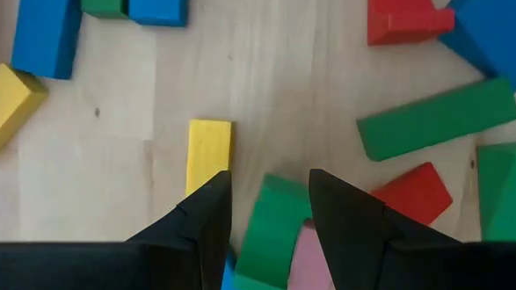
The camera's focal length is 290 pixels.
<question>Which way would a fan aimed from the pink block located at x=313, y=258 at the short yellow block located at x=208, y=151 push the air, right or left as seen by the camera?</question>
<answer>left</answer>
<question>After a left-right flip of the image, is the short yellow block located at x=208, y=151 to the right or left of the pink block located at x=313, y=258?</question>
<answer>right</answer>
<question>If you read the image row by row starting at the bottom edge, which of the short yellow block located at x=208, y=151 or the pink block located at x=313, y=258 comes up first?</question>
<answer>the pink block</answer>
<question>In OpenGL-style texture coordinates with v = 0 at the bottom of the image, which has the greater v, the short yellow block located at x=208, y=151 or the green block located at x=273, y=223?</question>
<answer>the short yellow block</answer>
